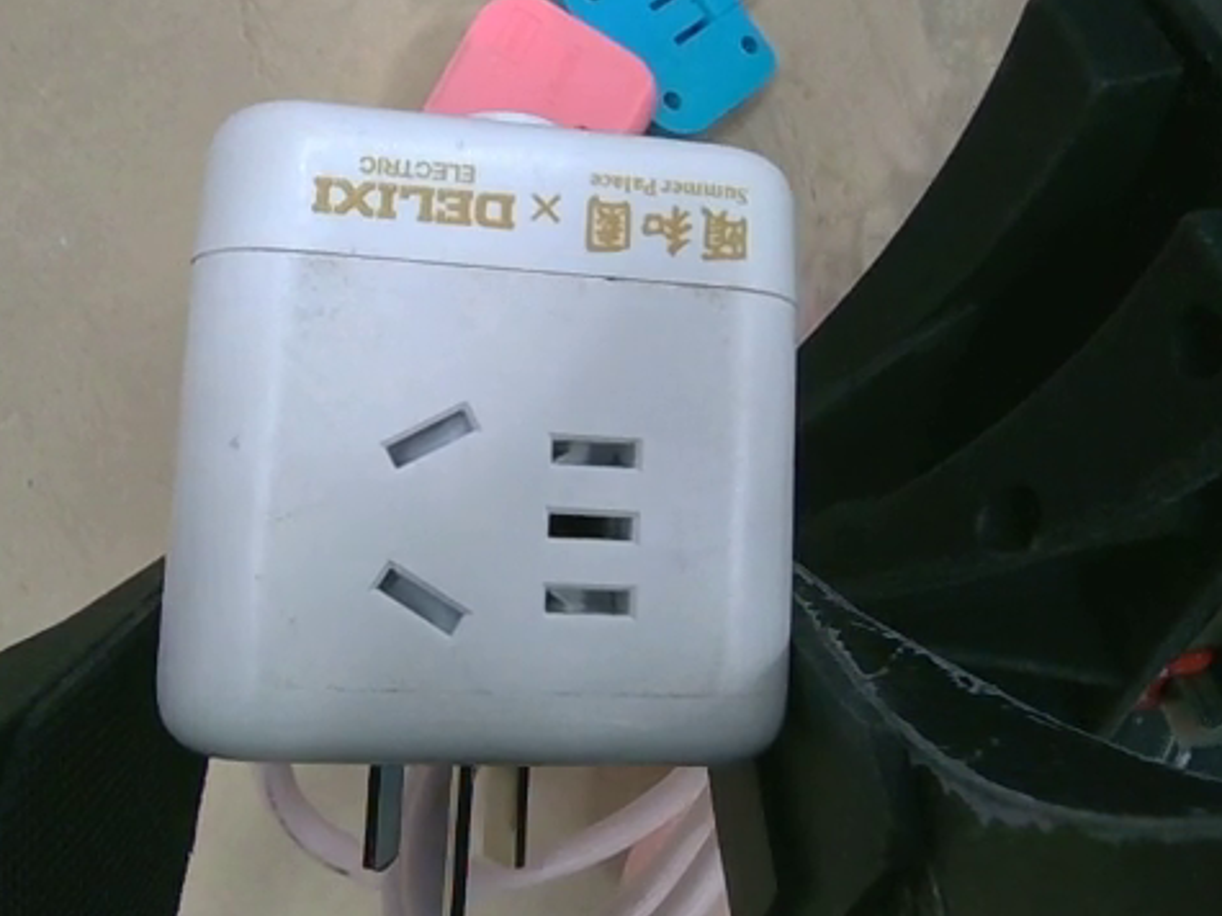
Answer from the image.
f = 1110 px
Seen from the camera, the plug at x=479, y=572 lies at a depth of 95 mm.
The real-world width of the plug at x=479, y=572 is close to 55 mm.
